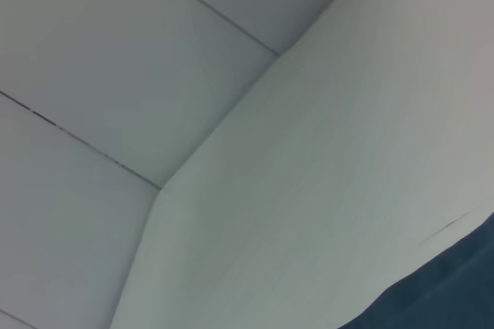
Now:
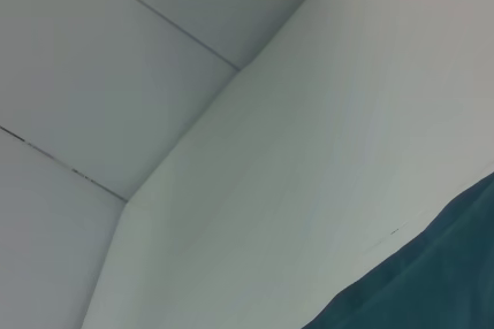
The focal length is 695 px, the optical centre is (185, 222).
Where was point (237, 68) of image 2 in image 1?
[277, 53]
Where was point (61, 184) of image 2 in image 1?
[94, 170]
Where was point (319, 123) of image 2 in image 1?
[364, 110]
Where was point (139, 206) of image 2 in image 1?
[172, 193]
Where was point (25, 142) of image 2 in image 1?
[59, 127]
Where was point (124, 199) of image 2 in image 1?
[158, 186]
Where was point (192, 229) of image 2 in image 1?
[228, 218]
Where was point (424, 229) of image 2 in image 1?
[483, 223]
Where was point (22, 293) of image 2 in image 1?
[54, 279]
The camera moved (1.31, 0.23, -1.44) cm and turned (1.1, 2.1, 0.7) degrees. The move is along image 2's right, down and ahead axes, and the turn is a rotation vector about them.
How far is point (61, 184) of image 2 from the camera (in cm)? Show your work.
In image 1: (94, 170)
Lens distortion: small
Corrected for the turn = (94, 170) rotated by (-1.1, -2.1, -0.7) degrees = (68, 184)
Parallax in x = 68 − 61 = 7 px, too small to triangulate
Depth by eye ≈ 128.3 cm
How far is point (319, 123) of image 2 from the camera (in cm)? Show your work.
In image 1: (364, 110)
Lens distortion: small
Corrected for the turn = (364, 110) rotated by (-1.1, -2.1, -0.7) degrees = (335, 123)
Parallax in x = 335 − 319 = 16 px
Pixels from centre = 335 − 185 = 150 px
Depth = (focal length × move right − pixels from centre × move ahead) ÷ parallax = (695 × 1.31 − 150 × (-1.44)) ÷ 16 = (910.45 − (-216)) ÷ 16 = 1126.45 ÷ 16 = 70.4 cm
